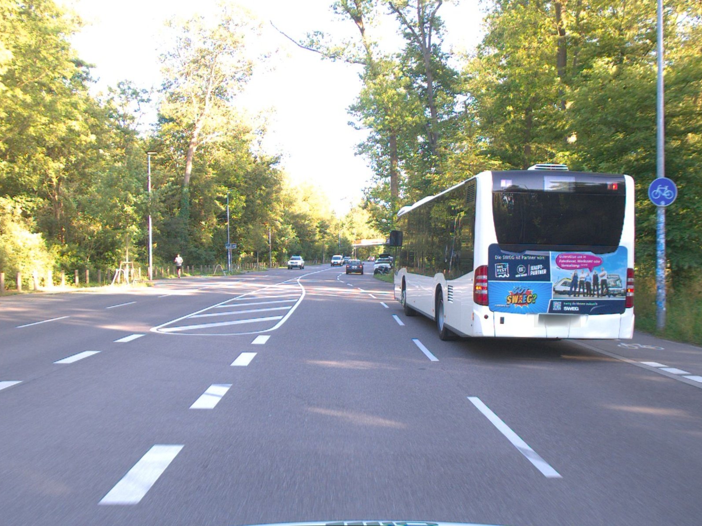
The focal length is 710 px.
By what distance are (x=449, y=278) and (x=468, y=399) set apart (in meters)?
5.16

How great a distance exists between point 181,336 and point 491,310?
7217mm

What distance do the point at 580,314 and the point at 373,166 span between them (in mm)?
43874

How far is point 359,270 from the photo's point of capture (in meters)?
68.8

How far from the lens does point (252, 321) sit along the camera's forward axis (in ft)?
60.6

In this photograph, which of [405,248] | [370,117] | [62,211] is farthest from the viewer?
[370,117]

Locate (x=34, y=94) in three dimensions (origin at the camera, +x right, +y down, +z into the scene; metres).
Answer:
(-12.87, -6.55, 28.66)

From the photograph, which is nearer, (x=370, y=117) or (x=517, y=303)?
(x=517, y=303)

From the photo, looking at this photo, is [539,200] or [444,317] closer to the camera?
[539,200]

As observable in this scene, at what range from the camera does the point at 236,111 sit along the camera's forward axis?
78.2 metres

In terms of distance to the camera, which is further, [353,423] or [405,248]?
[405,248]

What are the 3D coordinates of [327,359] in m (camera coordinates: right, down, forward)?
(-0.37, 1.50, 11.56)

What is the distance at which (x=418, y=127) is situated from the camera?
52.7 metres

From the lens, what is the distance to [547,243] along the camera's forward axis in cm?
1015

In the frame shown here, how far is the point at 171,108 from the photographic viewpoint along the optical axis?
75552 mm

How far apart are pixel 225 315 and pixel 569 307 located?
11865 mm

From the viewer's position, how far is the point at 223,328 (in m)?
16.6

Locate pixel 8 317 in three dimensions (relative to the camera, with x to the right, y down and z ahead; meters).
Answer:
(-9.36, 1.42, 19.26)

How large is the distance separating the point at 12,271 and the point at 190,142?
4633cm

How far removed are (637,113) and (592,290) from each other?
29.9 ft

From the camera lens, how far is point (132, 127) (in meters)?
72.9

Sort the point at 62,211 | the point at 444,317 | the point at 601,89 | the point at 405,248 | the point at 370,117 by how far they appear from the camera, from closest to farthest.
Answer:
the point at 444,317 < the point at 601,89 < the point at 405,248 < the point at 62,211 < the point at 370,117

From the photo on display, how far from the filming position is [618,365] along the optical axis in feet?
35.9
